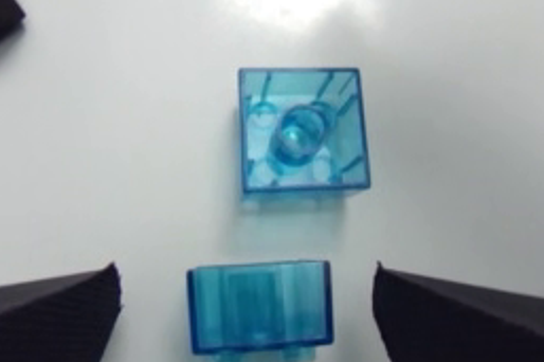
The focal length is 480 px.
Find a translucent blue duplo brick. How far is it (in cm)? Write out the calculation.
Pixel: (303, 136)
Opposite edges: (240, 132), (364, 128)
Size in the image = √((364 - 240)² + (132 - 128)²) = 124 px
Physical size ≈ 3.1 cm
Distance = focal length × physical size / size in the image = 480 × 3.1 / 124 = 12.0 cm
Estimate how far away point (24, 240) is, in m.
0.13
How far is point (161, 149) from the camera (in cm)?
13.7
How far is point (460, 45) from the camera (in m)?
0.15
